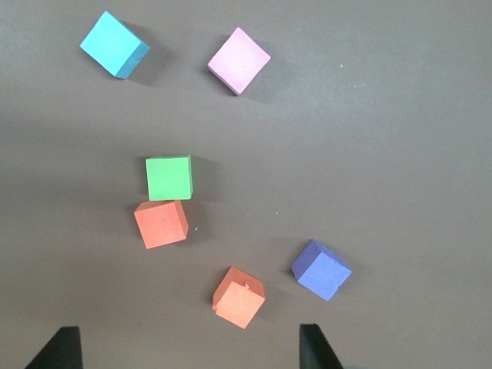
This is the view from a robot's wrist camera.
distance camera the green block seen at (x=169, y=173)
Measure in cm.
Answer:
Approximately 52.4 cm.
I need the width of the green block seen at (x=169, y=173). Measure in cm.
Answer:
Somewhere near 6.3 cm.
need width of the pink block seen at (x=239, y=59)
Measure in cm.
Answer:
5.6 cm, roughly.
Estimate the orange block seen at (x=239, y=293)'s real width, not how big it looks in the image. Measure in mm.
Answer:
Looks like 69 mm.
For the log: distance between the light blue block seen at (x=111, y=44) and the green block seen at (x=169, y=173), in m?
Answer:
roughly 0.186 m
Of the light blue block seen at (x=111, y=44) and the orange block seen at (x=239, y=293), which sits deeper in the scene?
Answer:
It's the orange block.
